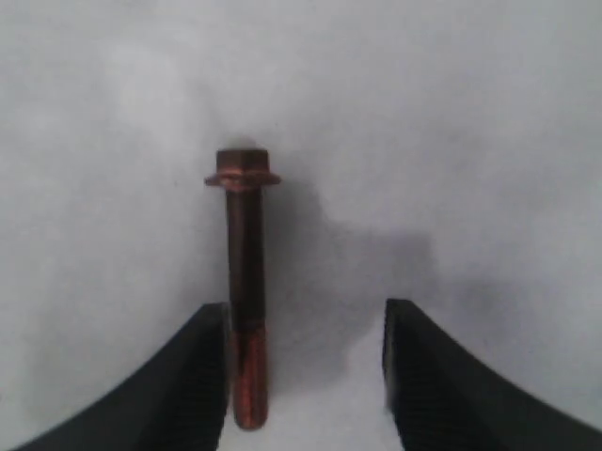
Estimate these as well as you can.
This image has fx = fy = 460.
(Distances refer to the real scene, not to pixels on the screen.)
Kindly provide the distance between point <251, 279> and point <232, 437>.
0.045 meters
At which pixel can you see the copper bolt, and how far away, in m?
<247, 281>, 0.120 meters
